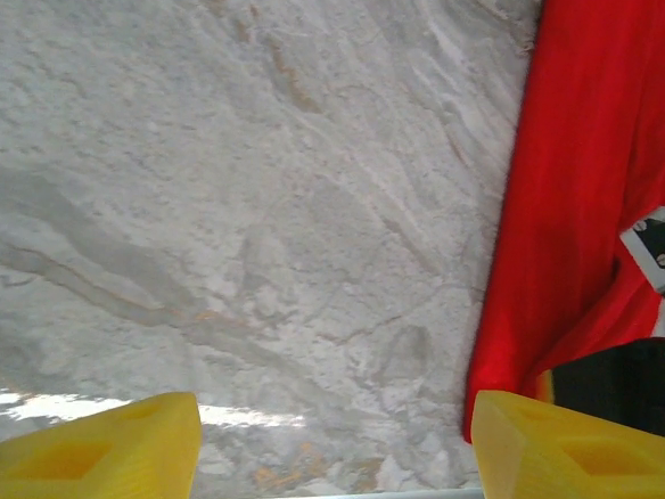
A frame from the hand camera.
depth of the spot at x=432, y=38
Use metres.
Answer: 0.216 m
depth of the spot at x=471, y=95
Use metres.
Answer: 0.234 m
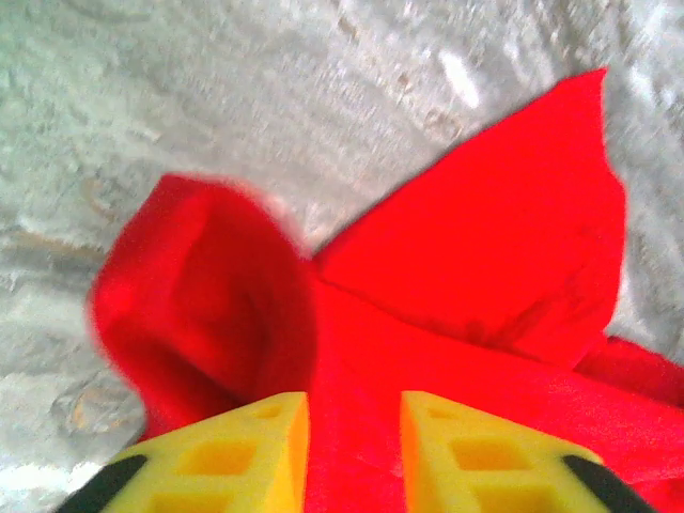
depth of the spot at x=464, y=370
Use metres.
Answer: 0.209 m
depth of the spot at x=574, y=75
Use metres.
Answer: 0.243 m
